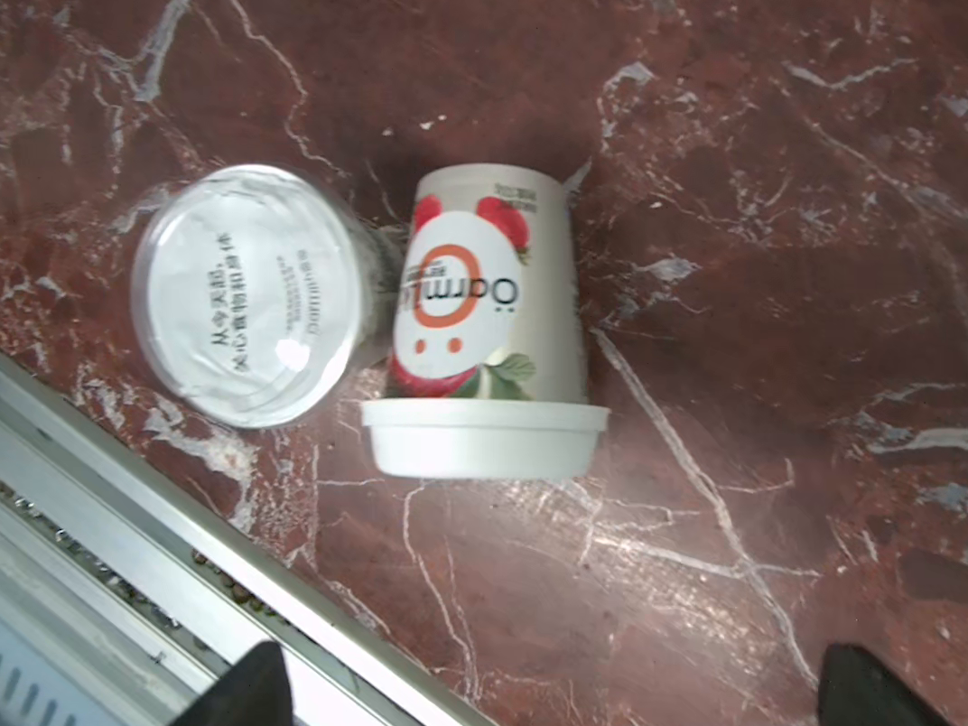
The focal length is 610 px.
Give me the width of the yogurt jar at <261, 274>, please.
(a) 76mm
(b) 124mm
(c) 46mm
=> a
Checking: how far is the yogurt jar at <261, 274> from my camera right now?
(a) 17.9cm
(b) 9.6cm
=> a
